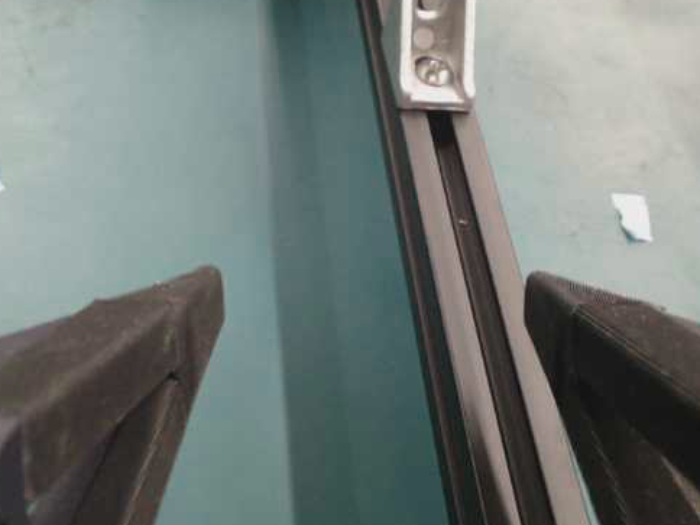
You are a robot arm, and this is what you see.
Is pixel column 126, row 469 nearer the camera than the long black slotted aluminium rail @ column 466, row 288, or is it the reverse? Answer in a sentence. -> Checking pixel column 126, row 469 against the long black slotted aluminium rail @ column 466, row 288, the one with less depth is pixel column 126, row 469.
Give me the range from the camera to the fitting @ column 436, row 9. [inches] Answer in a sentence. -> The distance between the camera and the fitting @ column 436, row 9 comes out to 9 inches.
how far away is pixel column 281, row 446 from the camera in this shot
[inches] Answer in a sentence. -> Measured from the camera, pixel column 281, row 446 is 8 inches away.
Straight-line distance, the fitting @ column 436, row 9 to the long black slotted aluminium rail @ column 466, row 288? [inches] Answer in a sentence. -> The fitting @ column 436, row 9 and the long black slotted aluminium rail @ column 466, row 288 sit about 3 inches from each other.
